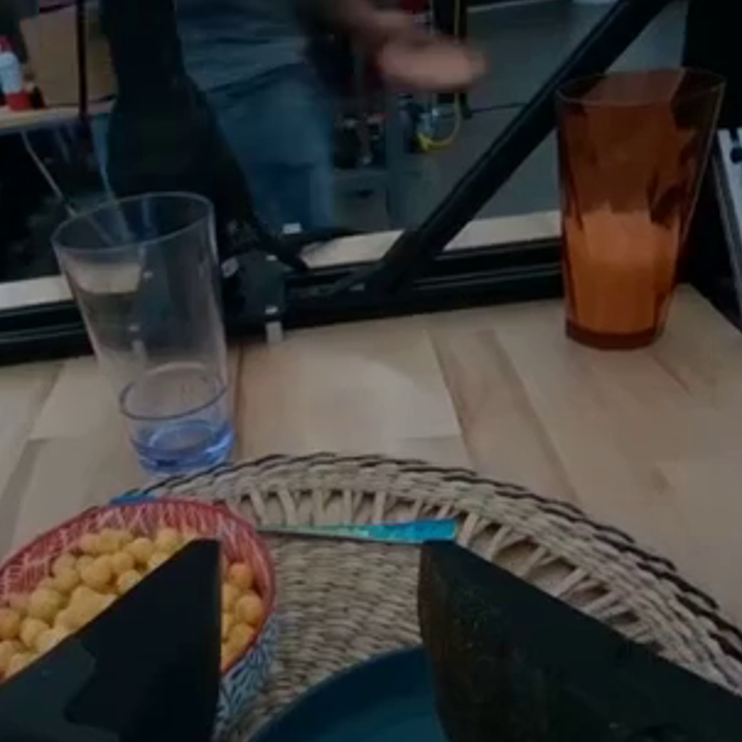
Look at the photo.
true length of the orange tumbler: 16.8 centimeters.
closest to lens, the orange tumbler or the red-rimmed bowl: The red-rimmed bowl.
